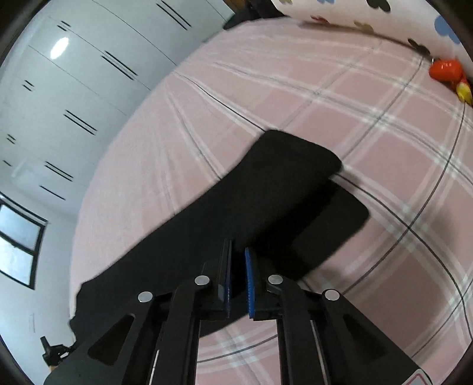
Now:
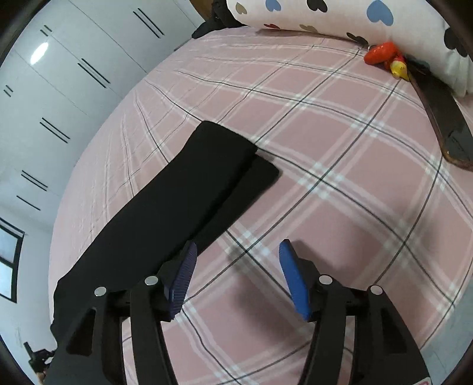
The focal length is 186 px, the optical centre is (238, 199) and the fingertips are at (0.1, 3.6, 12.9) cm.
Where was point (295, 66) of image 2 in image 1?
[361, 70]
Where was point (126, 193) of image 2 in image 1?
[162, 204]
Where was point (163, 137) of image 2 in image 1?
[206, 141]
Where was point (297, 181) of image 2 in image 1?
[385, 227]
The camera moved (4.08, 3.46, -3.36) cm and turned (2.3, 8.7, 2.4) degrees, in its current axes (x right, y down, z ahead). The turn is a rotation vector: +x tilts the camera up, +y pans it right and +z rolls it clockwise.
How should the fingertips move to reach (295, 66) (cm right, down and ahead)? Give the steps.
In image 1: (361, 70)
Lens distortion: too large to triangulate
Depth by eye ~ 21.8 cm
Right of the camera ~ 8.6 cm
Down from the camera ~ -20.3 cm
Offset = (right, down, depth) - fingertips = (8.6, -20.3, 21.8) - (0.1, 3.6, 12.9) = (8.5, -23.9, 8.9) cm
Between the fingers? no
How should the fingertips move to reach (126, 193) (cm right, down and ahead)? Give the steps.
In image 1: (162, 204)
Lens distortion: too large to triangulate
Depth by eye ~ 27.9 cm
Right of the camera ~ -19.4 cm
Down from the camera ~ -1.1 cm
Offset = (right, down, depth) - fingertips = (-19.4, -1.1, 27.9) - (0.1, 3.6, 12.9) = (-19.5, -4.7, 15.0) cm
Between the fingers? no
